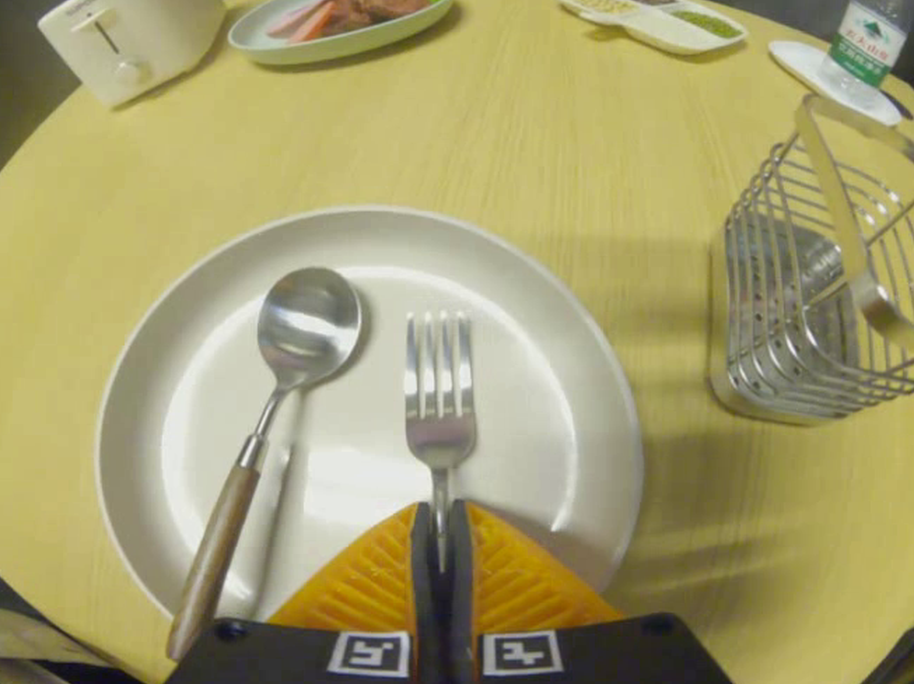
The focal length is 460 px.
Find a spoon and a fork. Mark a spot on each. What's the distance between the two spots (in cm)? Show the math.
Spoon: pixel (310, 316), depth ≈ 18.9 cm
Fork: pixel (441, 376), depth ≈ 18.4 cm
Difference in the image plane ≈ 6.3 cm
Depth difference = 18.9 − 18.4 = 0.5 cm
Total distance = √(difference in the image plane² + depth difference²) = √(6.3² + 0.5²) = 6.3 cm
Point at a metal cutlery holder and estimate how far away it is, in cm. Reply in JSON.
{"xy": [833, 344], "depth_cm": 16.9}
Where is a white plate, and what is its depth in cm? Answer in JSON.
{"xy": [553, 470], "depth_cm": 16.8}
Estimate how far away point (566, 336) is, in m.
0.177
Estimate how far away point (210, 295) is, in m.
0.191
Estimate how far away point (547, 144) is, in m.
0.247
